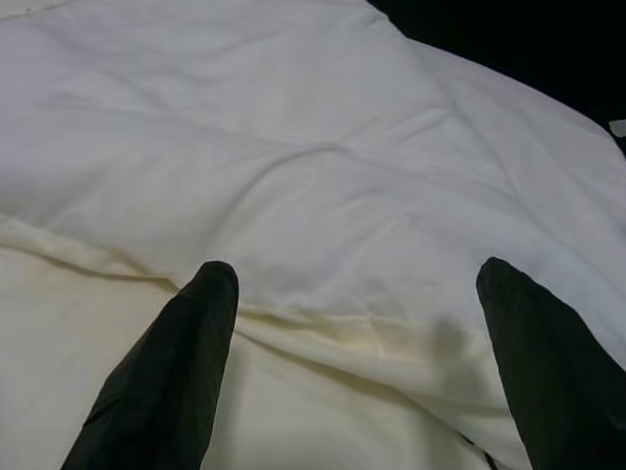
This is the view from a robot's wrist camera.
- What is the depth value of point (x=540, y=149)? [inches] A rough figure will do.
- ~12 in.
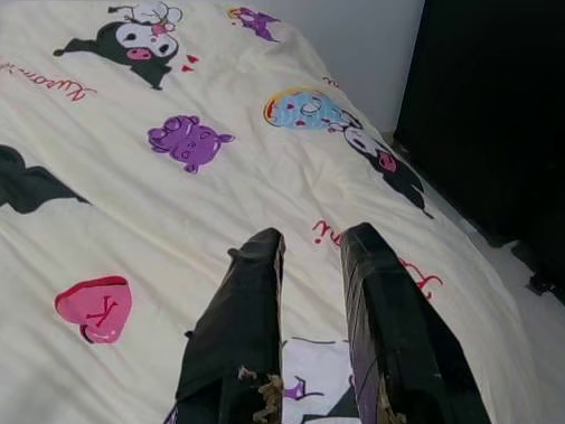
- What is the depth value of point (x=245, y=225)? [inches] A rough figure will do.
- ~20 in.
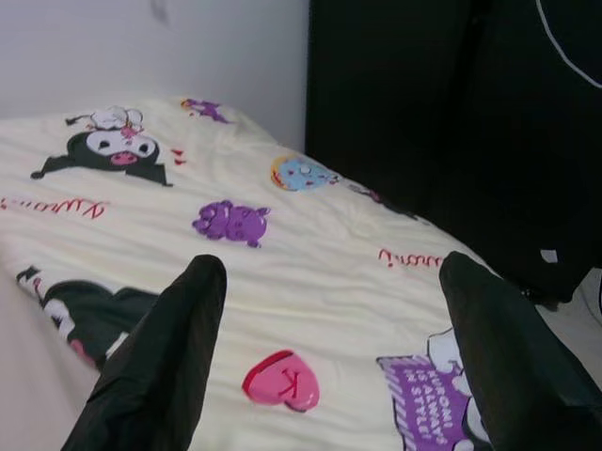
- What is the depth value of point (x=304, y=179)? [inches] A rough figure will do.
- ~27 in.
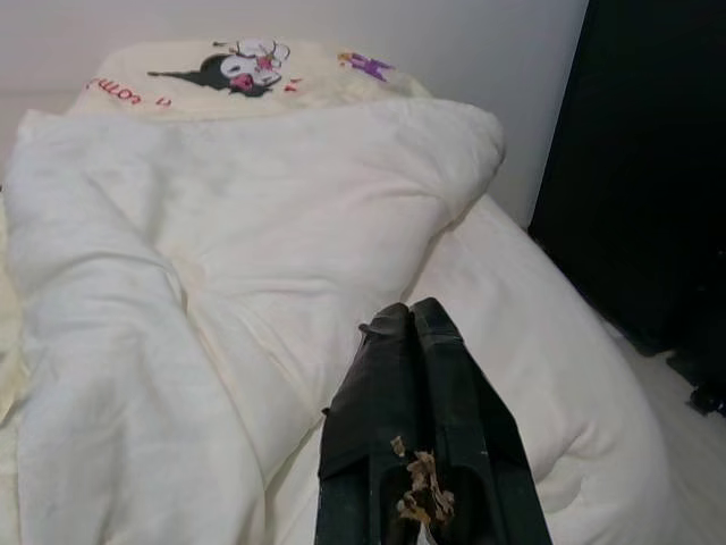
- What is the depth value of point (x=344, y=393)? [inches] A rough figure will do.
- ~3 in.
